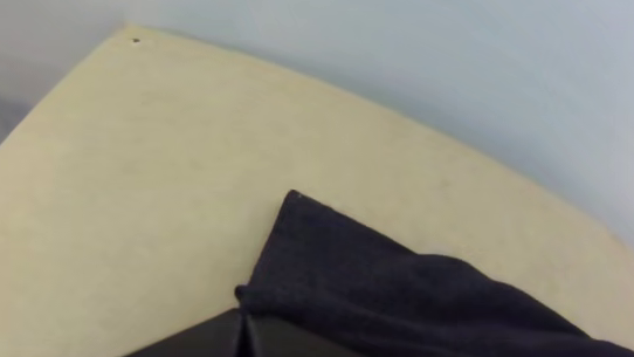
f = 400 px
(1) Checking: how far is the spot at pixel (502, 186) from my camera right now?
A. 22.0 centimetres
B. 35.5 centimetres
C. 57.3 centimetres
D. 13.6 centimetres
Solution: B
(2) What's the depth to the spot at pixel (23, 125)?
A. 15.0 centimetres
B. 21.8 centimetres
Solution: B
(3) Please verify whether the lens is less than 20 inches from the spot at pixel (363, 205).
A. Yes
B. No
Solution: A
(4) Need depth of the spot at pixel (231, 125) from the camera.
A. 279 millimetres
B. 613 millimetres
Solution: A
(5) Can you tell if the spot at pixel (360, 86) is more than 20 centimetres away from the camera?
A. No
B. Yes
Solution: B
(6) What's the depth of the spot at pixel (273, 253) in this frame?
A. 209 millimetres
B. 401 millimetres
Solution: A
